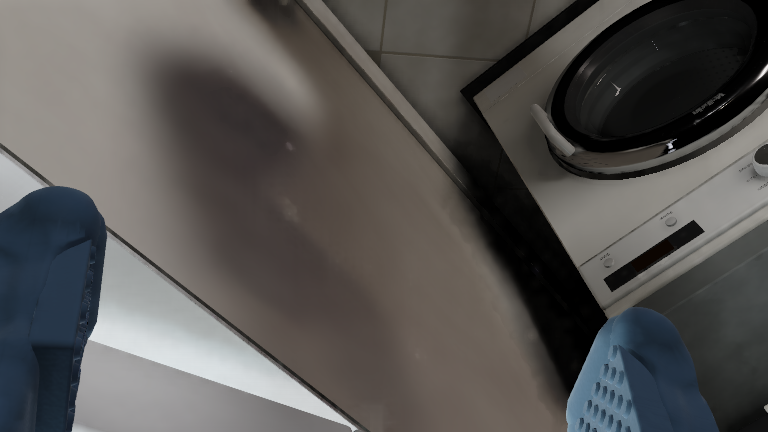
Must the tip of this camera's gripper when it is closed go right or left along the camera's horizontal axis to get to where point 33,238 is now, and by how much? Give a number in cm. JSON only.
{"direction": "left", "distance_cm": 4.8}

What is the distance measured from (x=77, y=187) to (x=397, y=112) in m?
1.141

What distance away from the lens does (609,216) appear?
44.29 inches

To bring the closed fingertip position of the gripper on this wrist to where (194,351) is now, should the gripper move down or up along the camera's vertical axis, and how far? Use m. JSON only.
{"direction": "down", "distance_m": 0.066}

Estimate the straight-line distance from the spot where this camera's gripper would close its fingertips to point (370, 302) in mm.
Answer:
544

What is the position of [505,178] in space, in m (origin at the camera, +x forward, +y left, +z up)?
(1.858, -0.317, 0.098)

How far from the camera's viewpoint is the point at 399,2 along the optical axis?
1.588 meters

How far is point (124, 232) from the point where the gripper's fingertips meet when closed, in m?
0.309

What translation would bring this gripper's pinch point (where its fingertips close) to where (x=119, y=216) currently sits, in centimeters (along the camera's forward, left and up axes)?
(28.0, 14.8, 1.9)

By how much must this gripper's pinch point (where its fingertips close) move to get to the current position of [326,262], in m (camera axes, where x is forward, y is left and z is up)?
(0.509, 0.046, -0.023)

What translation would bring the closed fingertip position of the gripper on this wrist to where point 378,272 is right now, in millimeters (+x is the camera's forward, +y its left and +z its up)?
(617, 0, -41)

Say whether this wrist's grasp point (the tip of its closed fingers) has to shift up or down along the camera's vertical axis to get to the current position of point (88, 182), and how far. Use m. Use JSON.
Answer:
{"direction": "up", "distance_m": 0.038}

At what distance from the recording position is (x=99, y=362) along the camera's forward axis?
1.277ft

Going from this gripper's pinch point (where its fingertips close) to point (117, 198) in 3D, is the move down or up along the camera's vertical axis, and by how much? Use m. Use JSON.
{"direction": "up", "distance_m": 0.029}

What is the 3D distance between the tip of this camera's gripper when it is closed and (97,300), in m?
0.046

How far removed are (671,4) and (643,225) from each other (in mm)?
514

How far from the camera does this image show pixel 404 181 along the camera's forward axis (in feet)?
3.805

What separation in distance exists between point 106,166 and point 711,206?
845 mm

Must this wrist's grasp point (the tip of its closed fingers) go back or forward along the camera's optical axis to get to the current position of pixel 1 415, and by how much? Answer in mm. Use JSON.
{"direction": "back", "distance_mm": 55}

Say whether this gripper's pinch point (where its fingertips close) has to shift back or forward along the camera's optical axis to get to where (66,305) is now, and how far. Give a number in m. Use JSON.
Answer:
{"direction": "back", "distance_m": 0.037}
